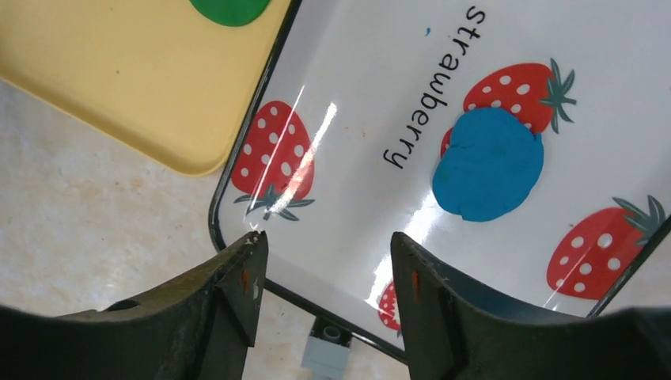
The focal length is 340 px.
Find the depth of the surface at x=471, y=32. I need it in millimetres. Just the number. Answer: 209
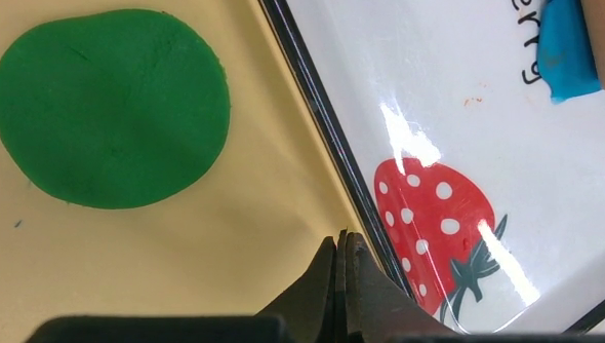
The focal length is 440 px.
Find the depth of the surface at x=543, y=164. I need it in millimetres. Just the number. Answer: 193
